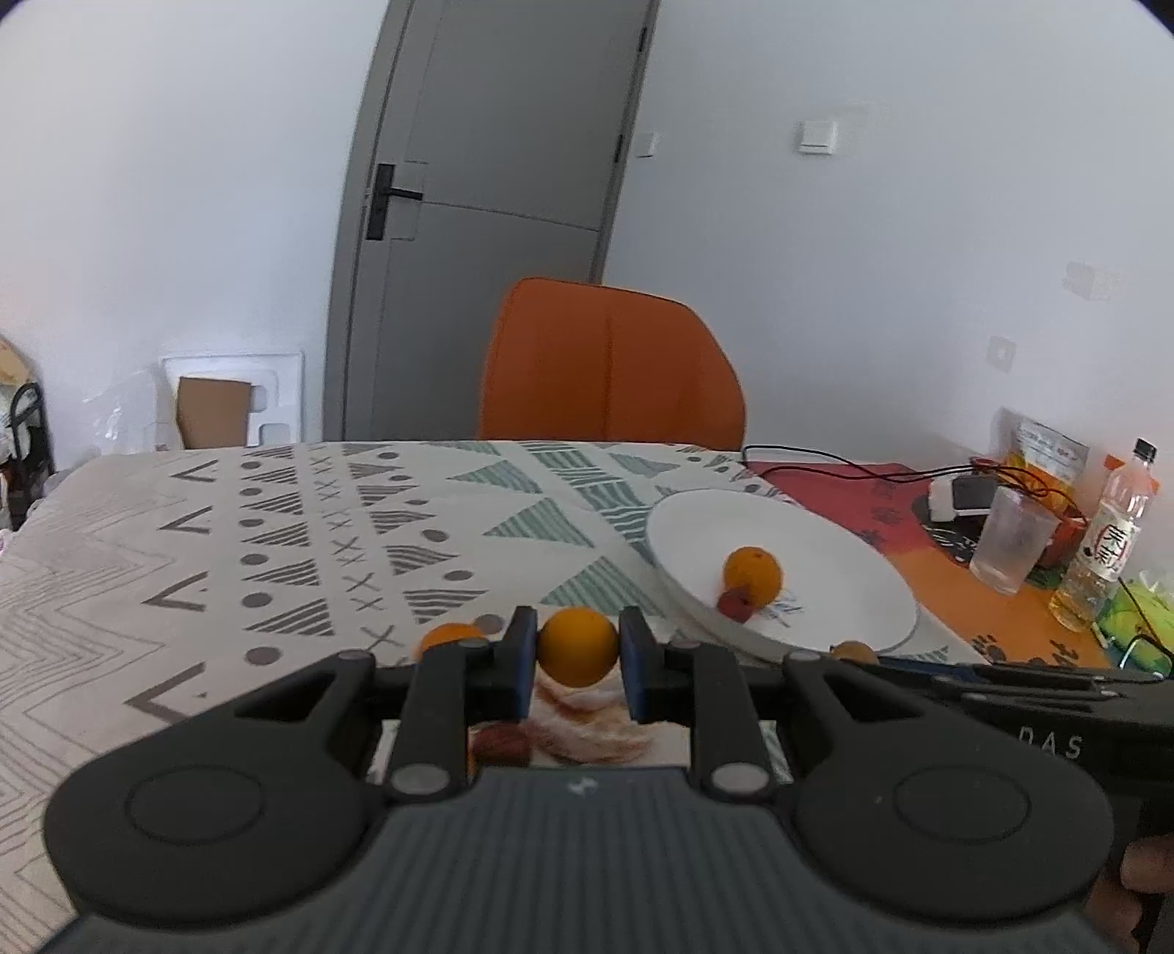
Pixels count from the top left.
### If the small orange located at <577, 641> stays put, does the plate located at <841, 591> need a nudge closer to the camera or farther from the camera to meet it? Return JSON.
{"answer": "closer"}

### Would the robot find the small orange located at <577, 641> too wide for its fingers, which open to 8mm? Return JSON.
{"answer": true}

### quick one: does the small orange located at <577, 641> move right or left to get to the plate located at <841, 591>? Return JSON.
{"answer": "right"}

